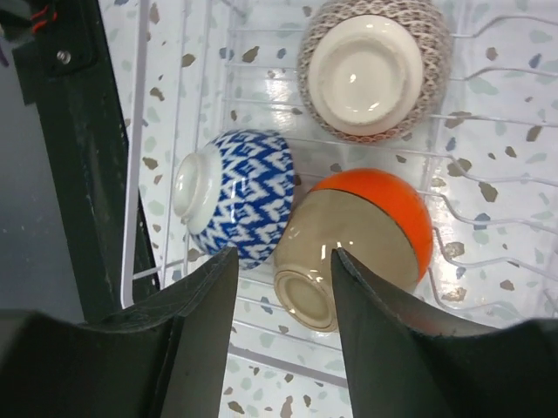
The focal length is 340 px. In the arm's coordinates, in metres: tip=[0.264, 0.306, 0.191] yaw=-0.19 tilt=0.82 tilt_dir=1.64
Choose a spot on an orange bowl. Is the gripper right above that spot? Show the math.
Orange bowl: at (372, 185)
Spot straight below the gripper: (316, 230)
Offset right in the picture ≈ 0.034 m
Offset up in the picture ≈ 0.029 m
Picture right, in the arm's axes = (cos(yaw), sin(yaw)) = (cos(-0.19), sin(-0.19)) = (0.982, -0.189)
Picture up, in the arm's axes = (-sin(yaw), cos(yaw)) = (0.189, 0.982)
Move = offset right × picture right + offset up × picture up = 0.034 × (0.982, -0.189) + 0.029 × (0.189, 0.982) = (0.039, 0.022) m
New position = tip + move = (0.264, 0.306) + (0.039, 0.022) = (0.303, 0.328) m
Distance to move = √(0.039² + 0.022²) = 0.045 m
Lined up (within 0.02 m)? 0.045 ≥ 0.02, so no
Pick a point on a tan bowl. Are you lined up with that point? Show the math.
Tan bowl: at (332, 219)
Spot straight below the gripper: (316, 230)
Offset right in the picture ≈ 0.010 m
Offset up in the picture ≈ 0.006 m
Picture right, in the arm's axes = (cos(yaw), sin(yaw)) = (cos(-0.19), sin(-0.19)) = (0.982, -0.189)
Picture up, in the arm's axes = (-sin(yaw), cos(yaw)) = (0.189, 0.982)
Move = offset right × picture right + offset up × picture up = 0.010 × (0.982, -0.189) + 0.006 × (0.189, 0.982) = (0.011, 0.004) m
New position = tip + move = (0.264, 0.306) + (0.011, 0.004) = (0.275, 0.310) m
Distance to move = √(0.011² + 0.004²) = 0.012 m
Lined up (within 0.02 m)? 0.012 < 0.02, so yes
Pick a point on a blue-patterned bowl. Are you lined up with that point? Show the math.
Blue-patterned bowl: at (233, 185)
Spot straight below the gripper: (316, 230)
Offset right in the picture ≈ -0.055 m
Offset up in the picture ≈ 0.029 m
Picture right, in the arm's axes = (cos(yaw), sin(yaw)) = (cos(-0.19), sin(-0.19)) = (0.982, -0.189)
Picture up, in the arm's axes = (-sin(yaw), cos(yaw)) = (0.189, 0.982)
Move = offset right × picture right + offset up × picture up = -0.055 × (0.982, -0.189) + 0.029 × (0.189, 0.982) = (-0.049, 0.039) m
New position = tip + move = (0.264, 0.306) + (-0.049, 0.039) = (0.215, 0.345) m
Distance to move = √((-0.049)² + 0.039²) = 0.063 m
Lined up (within 0.02 m)? 0.063 ≥ 0.02, so no
